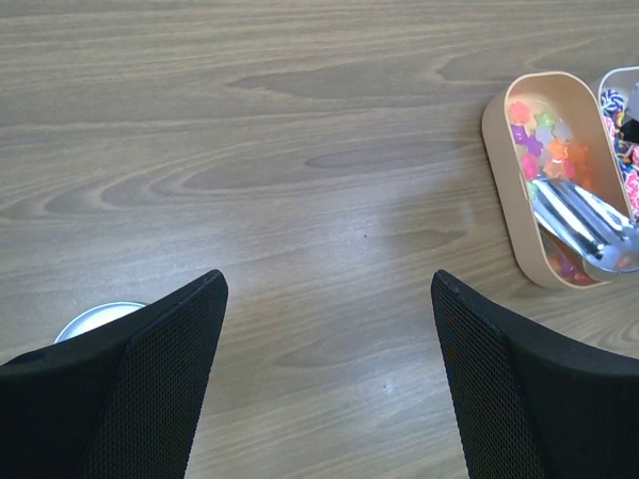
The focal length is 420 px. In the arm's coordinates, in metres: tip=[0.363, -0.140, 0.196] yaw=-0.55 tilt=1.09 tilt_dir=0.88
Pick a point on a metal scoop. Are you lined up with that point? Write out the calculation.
Metal scoop: pixel (612, 246)
Spot straight below the gripper: (276, 298)
Offset right in the image ≈ 0.241 m
Offset up in the image ≈ 0.037 m
Image right, in the arm's axes = (cos(yaw), sin(yaw)) = (cos(-0.55), sin(-0.55)) = (0.853, -0.523)
Image up, in the arm's axes = (-sin(yaw), cos(yaw)) = (0.523, 0.853)
Move = offset right × image right + offset up × image up = 0.241 × (0.853, -0.523) + 0.037 × (0.523, 0.853) = (0.225, -0.094) m
Goal = tip + move = (0.363, -0.140) + (0.225, -0.094) = (0.588, -0.234) m
Length of the move = √(0.225² + (-0.094)²) = 0.244 m
Lined up (within 0.02 m)? 0.244 ≥ 0.02, so no
